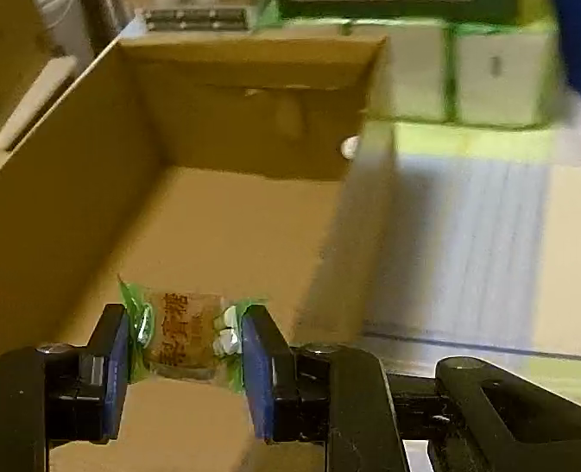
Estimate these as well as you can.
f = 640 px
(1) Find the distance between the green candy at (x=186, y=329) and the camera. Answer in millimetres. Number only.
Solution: 132
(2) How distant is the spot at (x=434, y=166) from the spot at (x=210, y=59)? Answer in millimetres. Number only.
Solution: 195
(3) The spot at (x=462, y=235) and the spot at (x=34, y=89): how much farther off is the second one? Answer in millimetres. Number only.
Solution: 929
